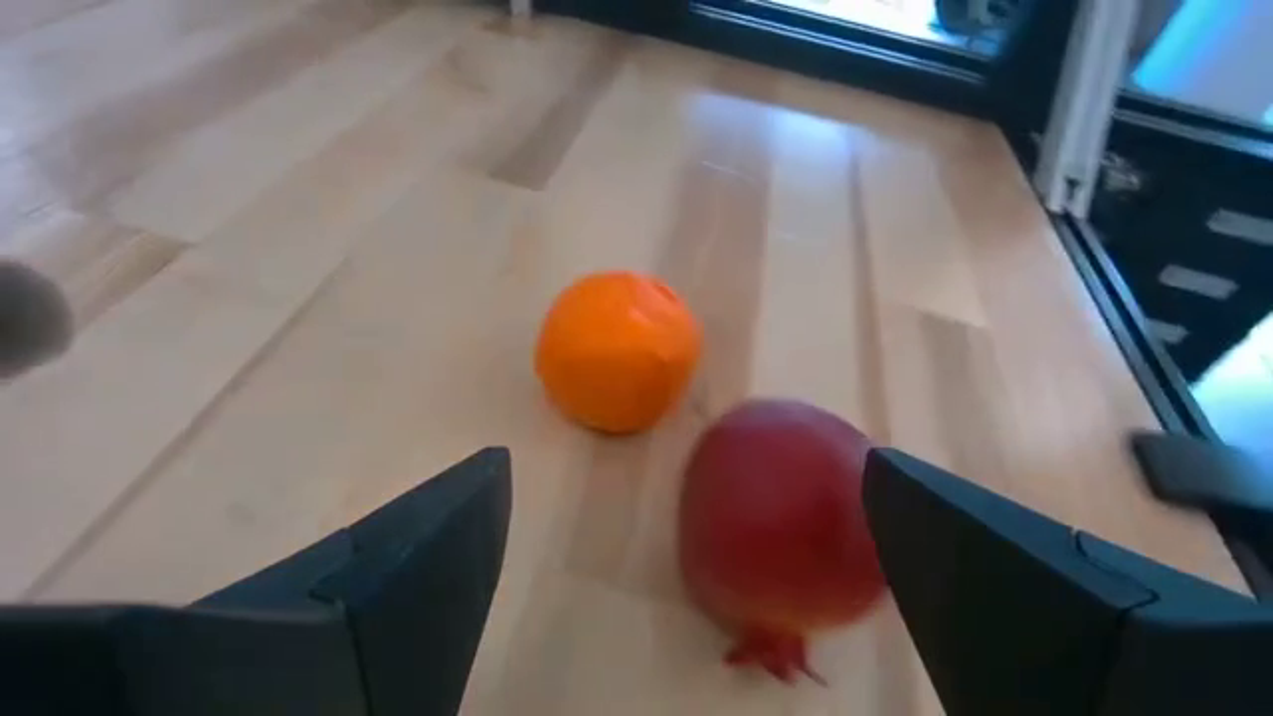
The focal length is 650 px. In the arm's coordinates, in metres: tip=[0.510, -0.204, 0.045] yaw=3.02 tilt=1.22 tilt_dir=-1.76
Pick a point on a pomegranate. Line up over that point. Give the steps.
Pomegranate: at (782, 512)
Going straight down, the gripper lands at: (649, 616)
Gap right in the picture ≈ 0.018 m
Gap up in the picture ≈ 0.002 m
Picture right, in the arm's axes = (cos(yaw), sin(yaw)) = (cos(3.02), sin(3.02)) = (-0.993, 0.121)
Picture up, in the arm's axes = (-sin(yaw), cos(yaw)) = (-0.121, -0.993)
Move = gap right * picture right + gap up * picture up = 0.018 * (-0.993, 0.121) + 0.002 * (-0.121, -0.993) = (-0.018, 0.000) m
Goal = tip + move = (0.510, -0.204) + (-0.018, 0.000) = (0.492, -0.204) m
Distance to move = sqrt((-0.018)^2 + 0.000^2) = 0.018 m
Lined up already (within 0.02 m)? 0.018 < 0.02, so yes
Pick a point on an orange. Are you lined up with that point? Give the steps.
Orange: at (619, 353)
Going straight down, the gripper lands at: (649, 616)
Gap right in the picture ≈ -0.013 m
Gap up in the picture ≈ 0.051 m
Picture right, in the arm's axes = (cos(yaw), sin(yaw)) = (cos(3.02), sin(3.02)) = (-0.993, 0.121)
Picture up, in the arm's axes = (-sin(yaw), cos(yaw)) = (-0.121, -0.993)
Move = gap right * picture right + gap up * picture up = -0.013 * (-0.993, 0.121) + 0.051 * (-0.121, -0.993) = (0.007, -0.052) m
Goal = tip + move = (0.510, -0.204) + (0.007, -0.052) = (0.517, -0.256) m
Distance to move = sqrt(0.007^2 + (-0.052)^2) = 0.052 m
Lined up (within 0.02 m)? 0.052 >= 0.02, so no
